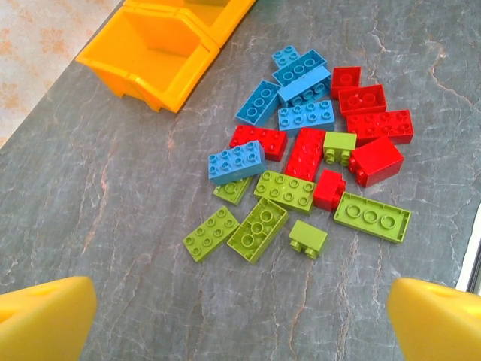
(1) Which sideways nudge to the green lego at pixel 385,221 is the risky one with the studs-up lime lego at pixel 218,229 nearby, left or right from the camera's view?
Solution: left
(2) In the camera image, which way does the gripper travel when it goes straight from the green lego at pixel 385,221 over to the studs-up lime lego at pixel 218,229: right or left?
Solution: left
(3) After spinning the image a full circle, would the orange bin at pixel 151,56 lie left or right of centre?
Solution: left
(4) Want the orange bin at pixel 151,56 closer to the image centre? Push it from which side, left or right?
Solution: left
